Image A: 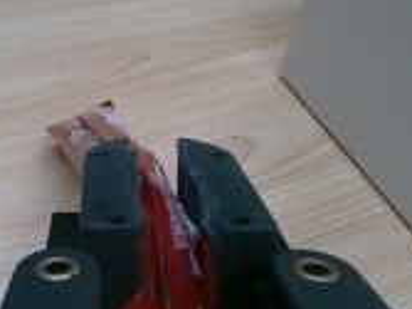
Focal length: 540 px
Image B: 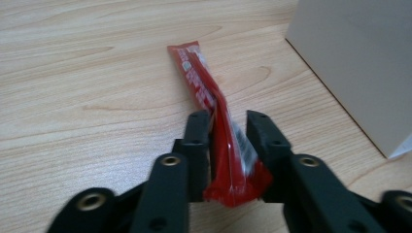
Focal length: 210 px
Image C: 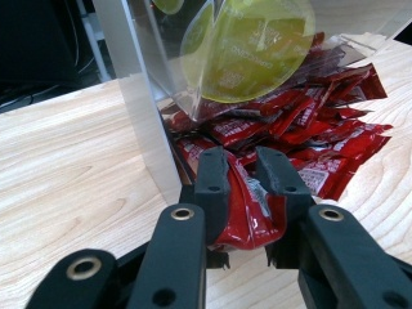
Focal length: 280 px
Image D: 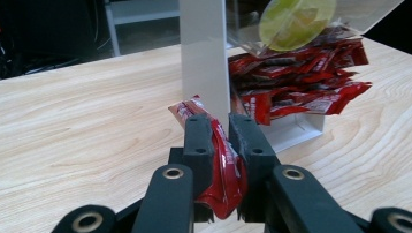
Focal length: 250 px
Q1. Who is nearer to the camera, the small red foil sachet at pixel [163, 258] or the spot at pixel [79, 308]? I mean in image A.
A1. The spot at pixel [79, 308].

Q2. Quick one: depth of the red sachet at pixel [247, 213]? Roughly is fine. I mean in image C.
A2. 87 mm.

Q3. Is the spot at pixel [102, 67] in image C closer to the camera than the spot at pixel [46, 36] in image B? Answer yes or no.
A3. No.

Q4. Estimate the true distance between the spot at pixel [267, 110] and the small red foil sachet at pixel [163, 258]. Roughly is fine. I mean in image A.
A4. 155 mm.

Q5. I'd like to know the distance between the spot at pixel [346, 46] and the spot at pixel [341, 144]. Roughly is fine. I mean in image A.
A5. 39 mm.

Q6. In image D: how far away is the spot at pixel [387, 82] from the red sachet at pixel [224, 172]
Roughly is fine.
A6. 456 mm.

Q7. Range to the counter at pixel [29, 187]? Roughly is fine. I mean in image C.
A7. 283 mm.

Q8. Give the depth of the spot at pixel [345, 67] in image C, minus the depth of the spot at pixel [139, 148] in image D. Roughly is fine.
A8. -144 mm.

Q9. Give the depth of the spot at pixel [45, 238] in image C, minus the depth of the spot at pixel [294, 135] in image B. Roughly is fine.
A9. 101 mm.

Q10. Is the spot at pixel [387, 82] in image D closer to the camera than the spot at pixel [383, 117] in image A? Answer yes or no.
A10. No.

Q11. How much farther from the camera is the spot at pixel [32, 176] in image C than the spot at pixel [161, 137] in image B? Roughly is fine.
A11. 162 mm.

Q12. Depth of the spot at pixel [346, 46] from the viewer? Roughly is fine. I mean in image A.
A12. 210 mm.

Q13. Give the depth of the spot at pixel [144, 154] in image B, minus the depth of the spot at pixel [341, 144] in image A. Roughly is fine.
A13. -100 mm.

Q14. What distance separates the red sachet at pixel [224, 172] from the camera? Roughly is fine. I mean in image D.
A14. 87 mm.

